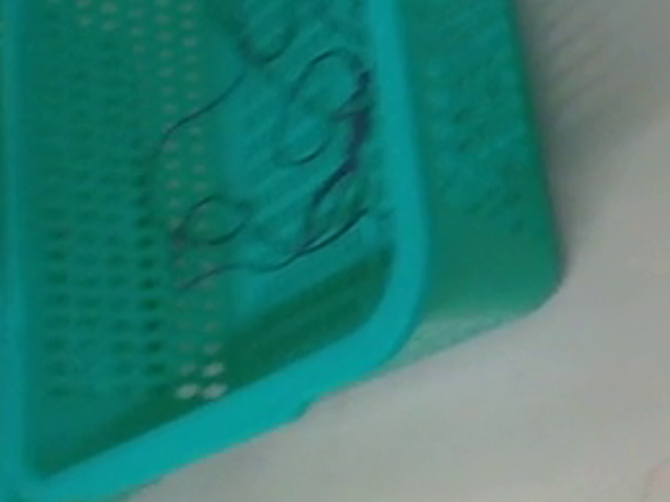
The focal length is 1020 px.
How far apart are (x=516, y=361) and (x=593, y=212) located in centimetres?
6.2

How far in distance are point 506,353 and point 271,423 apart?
106 millimetres

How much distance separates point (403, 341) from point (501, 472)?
121 mm

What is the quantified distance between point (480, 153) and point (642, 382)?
9.2cm

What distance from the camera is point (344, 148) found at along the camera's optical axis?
1.514 ft

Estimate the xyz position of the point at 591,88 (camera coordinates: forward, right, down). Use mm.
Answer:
(358, 92, -58)

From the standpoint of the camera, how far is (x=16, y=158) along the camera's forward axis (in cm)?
48.6

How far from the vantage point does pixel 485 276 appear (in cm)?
30.9

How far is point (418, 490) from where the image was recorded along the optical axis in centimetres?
39.5

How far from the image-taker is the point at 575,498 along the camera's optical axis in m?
0.33

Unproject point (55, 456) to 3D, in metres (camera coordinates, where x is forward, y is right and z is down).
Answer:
(0.436, -0.115, 0.086)

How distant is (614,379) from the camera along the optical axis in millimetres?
329

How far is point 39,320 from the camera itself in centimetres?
46.0

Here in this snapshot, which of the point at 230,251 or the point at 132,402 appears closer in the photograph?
the point at 132,402

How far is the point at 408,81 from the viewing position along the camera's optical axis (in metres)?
0.28

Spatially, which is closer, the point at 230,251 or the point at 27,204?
the point at 27,204

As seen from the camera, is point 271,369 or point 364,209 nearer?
point 364,209
